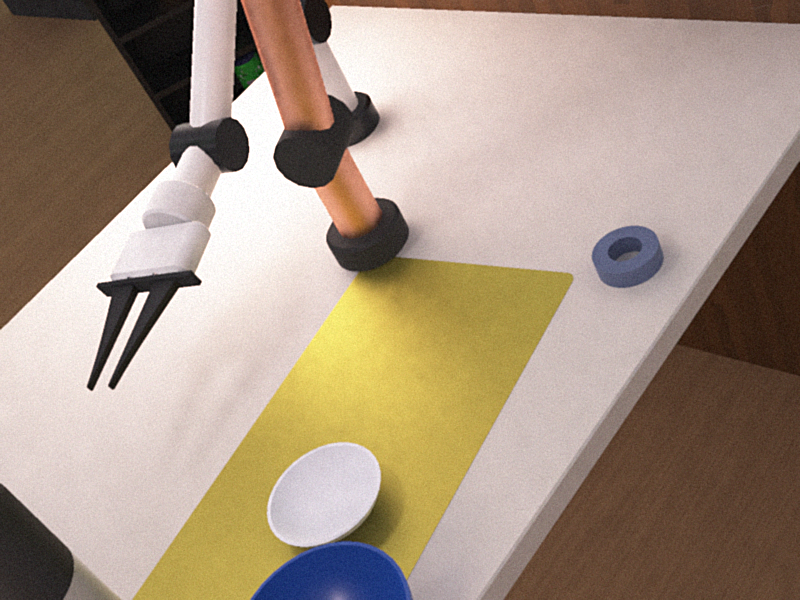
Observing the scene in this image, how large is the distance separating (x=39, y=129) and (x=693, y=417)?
7.820 feet

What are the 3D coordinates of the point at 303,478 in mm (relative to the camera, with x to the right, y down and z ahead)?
(-85, 158, 1005)

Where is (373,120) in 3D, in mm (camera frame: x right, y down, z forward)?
(-32, -219, 1392)

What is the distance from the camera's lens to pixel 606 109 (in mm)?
1239

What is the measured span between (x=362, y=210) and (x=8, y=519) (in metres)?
0.520

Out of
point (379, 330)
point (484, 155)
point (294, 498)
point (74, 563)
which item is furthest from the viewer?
point (484, 155)

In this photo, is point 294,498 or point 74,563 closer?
point 74,563

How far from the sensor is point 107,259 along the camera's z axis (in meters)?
1.439

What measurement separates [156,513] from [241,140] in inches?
15.39

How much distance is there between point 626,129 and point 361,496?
1.623 feet

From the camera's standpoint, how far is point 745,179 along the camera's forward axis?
1071mm

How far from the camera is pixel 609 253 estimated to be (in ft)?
3.453

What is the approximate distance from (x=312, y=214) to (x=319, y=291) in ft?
0.471

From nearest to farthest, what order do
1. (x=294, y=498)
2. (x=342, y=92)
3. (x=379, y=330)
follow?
(x=294, y=498) < (x=379, y=330) < (x=342, y=92)

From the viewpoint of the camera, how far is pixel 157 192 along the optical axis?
1.127 metres

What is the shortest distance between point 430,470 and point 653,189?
14.41 inches

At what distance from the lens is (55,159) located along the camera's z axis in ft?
10.529

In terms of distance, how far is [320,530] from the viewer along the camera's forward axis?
0.967 metres

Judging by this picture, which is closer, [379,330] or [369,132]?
[379,330]

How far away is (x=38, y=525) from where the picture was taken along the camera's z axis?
80.9 centimetres

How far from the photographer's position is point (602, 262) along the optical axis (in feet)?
3.414

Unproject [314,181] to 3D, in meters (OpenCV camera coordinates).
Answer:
(-0.085, -0.118, 1.132)

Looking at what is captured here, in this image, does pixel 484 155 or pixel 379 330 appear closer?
pixel 379 330
